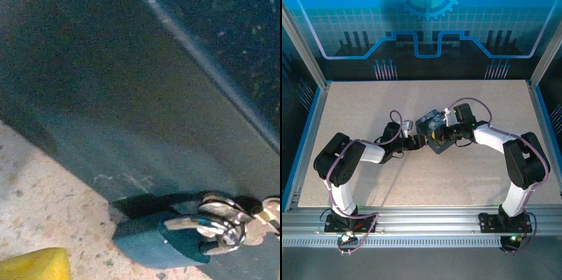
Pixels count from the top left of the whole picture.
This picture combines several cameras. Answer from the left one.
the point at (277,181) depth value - 3.0 inches
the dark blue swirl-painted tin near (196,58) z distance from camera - 2.4 inches
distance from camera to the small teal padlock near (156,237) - 4.2 inches
